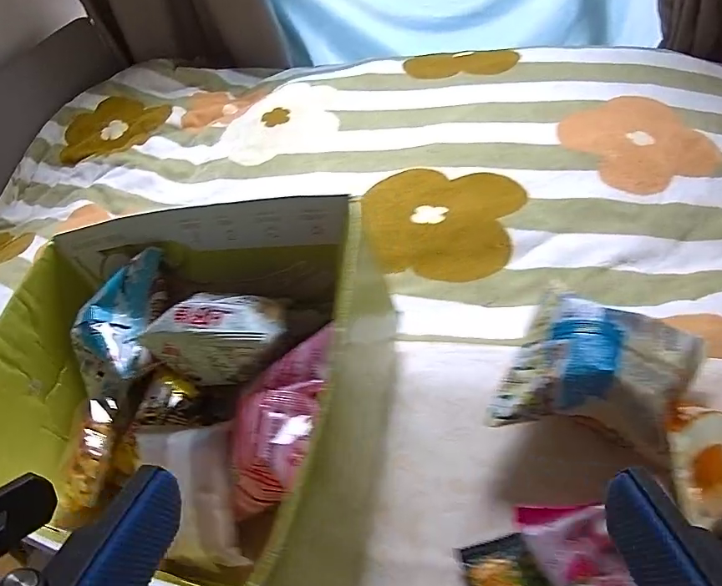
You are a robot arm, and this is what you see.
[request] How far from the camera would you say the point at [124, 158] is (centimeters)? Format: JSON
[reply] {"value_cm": 109.5}
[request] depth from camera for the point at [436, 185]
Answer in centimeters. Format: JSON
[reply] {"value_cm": 80.9}
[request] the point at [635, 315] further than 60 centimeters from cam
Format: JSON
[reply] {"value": false}
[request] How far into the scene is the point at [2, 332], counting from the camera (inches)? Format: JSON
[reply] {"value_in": 13.8}
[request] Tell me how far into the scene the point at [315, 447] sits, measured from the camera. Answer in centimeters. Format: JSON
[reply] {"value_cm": 22.1}
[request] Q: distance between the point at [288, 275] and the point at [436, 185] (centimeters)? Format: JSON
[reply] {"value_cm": 48.3}
